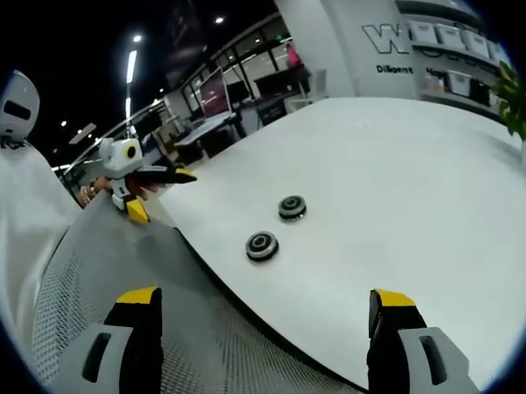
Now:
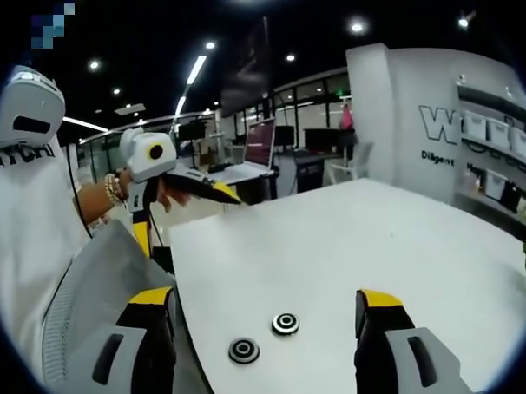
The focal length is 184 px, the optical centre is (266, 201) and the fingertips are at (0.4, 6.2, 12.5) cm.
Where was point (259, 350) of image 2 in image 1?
[276, 240]
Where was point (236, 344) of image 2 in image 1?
[252, 240]
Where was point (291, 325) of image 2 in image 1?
[297, 205]
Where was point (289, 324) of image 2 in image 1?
[294, 204]
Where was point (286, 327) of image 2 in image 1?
[293, 208]
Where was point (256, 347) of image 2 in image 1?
[272, 237]
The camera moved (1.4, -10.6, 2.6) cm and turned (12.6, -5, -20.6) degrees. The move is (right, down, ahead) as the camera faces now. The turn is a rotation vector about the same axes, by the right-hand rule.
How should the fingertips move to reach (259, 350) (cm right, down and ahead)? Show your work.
In image 1: (276, 240)
Lens distortion: too large to triangulate
Estimated depth ≈ 20.1 cm
Right of the camera ≈ -0.9 cm
Down from the camera ≈ 21.6 cm
From the fingertips = (right, down, depth) - fingertips = (-0.9, 21.6, 20.1) - (0.4, 6.2, 12.5) = (-1.3, 15.4, 7.6) cm
If I closed now, would that point be between the fingertips? no
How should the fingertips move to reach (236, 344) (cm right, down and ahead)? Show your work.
In image 1: (252, 240)
Lens distortion: too large to triangulate
Estimated depth ≈ 20.1 cm
Right of the camera ≈ -4.2 cm
Down from the camera ≈ 20.4 cm
From the fingertips = (right, down, depth) - fingertips = (-4.2, 20.4, 20.1) - (0.4, 6.2, 12.5) = (-4.6, 14.2, 7.6) cm
If I closed now, would that point be between the fingertips? no
